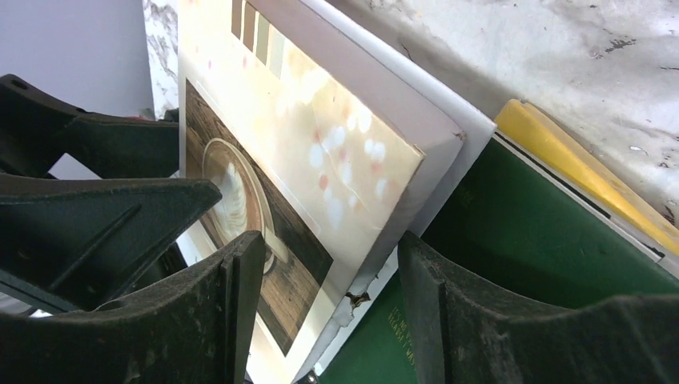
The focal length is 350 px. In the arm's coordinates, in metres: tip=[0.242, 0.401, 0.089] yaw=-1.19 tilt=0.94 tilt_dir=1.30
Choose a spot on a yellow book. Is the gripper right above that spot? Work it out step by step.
Yellow book: at (524, 123)
Going straight down, the gripper lands at: (329, 238)
Gap right in the image ≈ 0.052 m
Gap up in the image ≈ 0.048 m
Image right, in the arm's axes = (cos(yaw), sin(yaw)) = (cos(-1.19), sin(-1.19)) = (0.372, -0.928)
Image up, in the arm's axes = (-sin(yaw), cos(yaw)) = (0.928, 0.372)
Move = gap right × image right + gap up × image up = 0.052 × (0.372, -0.928) + 0.048 × (0.928, 0.372) = (0.064, -0.030) m
Target = tip + move = (0.242, 0.401) + (0.064, -0.030) = (0.306, 0.371) m
Distance to move = √(0.064² + (-0.030)²) = 0.071 m
Lined up (within 0.02 m)? 0.071 ≥ 0.02, so no
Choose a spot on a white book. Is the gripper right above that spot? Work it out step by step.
White book: at (323, 146)
Going straight down, the gripper lands at: (329, 238)
Gap right in the image ≈ 0.009 m
Gap up in the image ≈ 0.043 m
Image right, in the arm's axes = (cos(yaw), sin(yaw)) = (cos(-1.19), sin(-1.19)) = (0.372, -0.928)
Image up, in the arm's axes = (-sin(yaw), cos(yaw)) = (0.928, 0.372)
Move = gap right × image right + gap up × image up = 0.009 × (0.372, -0.928) + 0.043 × (0.928, 0.372) = (0.043, 0.008) m
Target = tip + move = (0.242, 0.401) + (0.043, 0.008) = (0.285, 0.409) m
Distance to move = √(0.043² + 0.008²) = 0.044 m
Lined up (within 0.02 m)? 0.044 ≥ 0.02, so no
